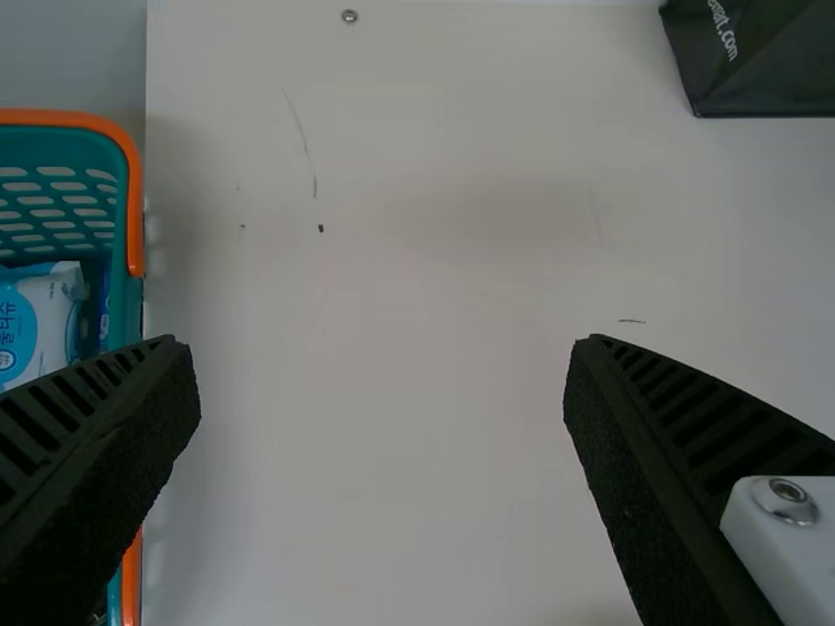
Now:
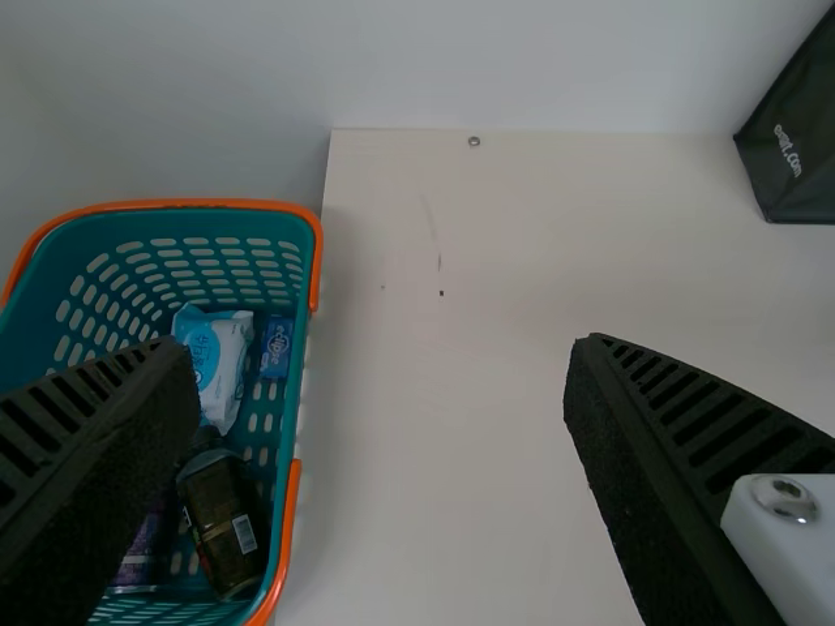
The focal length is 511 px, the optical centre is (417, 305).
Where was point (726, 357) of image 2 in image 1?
[653, 281]
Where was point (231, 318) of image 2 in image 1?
[48, 274]
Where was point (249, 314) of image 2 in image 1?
[74, 266]
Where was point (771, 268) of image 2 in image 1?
[699, 171]
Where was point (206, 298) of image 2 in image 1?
[7, 248]
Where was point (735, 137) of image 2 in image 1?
[661, 10]
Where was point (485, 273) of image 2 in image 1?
[375, 197]
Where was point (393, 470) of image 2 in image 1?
[276, 463]
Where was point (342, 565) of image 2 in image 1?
[222, 591]
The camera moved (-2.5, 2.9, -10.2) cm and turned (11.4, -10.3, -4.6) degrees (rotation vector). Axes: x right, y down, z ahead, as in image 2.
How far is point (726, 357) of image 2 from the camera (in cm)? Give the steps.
In image 1: (653, 281)
Lens distortion: small
With the camera's turn undone = (653, 281) rotated by (-11.4, 10.3, 4.6) degrees = (778, 412)
Disparity in y = 412 - 357 = 55 px
Pixels from centre = 412 - 305 = 107 px
Depth = (focal length * move down - pixels from centre * move ahead) / disparity = (511 * 2.9 - 107 * (-10.2)) / 55 = (1481.9 - (-1091.4)) / 55 = 2573.3 / 55 = 46.8 cm
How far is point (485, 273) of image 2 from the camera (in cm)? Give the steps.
In image 1: (375, 197)
Lens distortion: small
With the camera's turn undone = (375, 197) rotated by (-11.4, 10.3, 4.6) degrees = (472, 301)
Disparity in y = 301 - 273 = 28 px
Pixels from centre = 301 - 305 = -4 px
Depth = (focal length * move down - pixels from centre * move ahead) / disparity = (511 * 2.9 - (-4) * (-10.2)) / 28 = (1481.9 - 40.8) / 28 = 1441.1 / 28 = 51.5 cm
